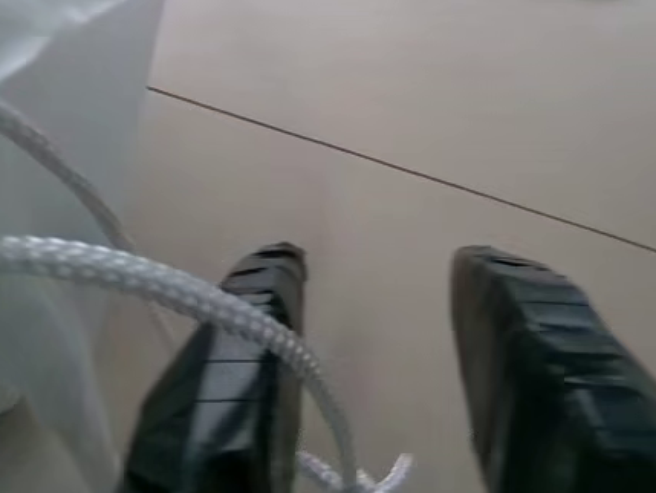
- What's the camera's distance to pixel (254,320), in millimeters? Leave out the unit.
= 66
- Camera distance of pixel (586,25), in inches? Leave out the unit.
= 11.9
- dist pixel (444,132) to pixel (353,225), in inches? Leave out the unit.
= 2.4
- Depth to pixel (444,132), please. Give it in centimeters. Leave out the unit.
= 22.8
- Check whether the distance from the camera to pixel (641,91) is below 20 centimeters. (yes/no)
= No
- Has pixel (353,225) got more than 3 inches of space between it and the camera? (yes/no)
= Yes
